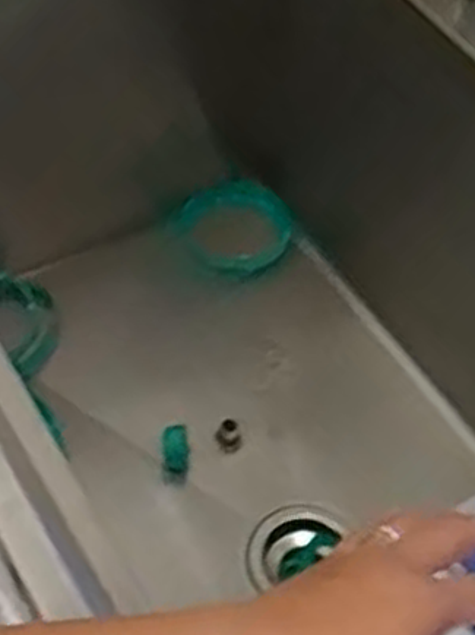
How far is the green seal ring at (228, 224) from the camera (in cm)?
124.4
